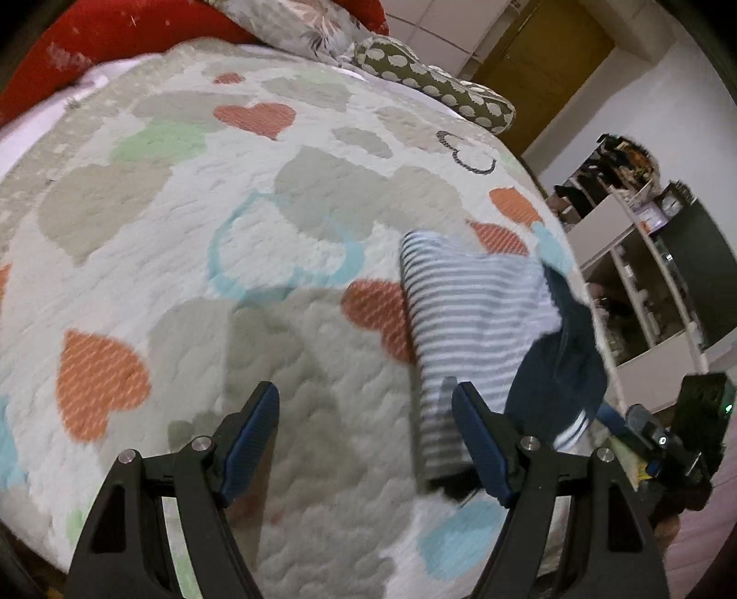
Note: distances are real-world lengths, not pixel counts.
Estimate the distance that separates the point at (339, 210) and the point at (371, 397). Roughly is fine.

13 centimeters.

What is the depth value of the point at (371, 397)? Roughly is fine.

14 centimeters.

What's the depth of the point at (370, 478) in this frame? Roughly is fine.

12 centimeters.

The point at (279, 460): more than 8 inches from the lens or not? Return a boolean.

False

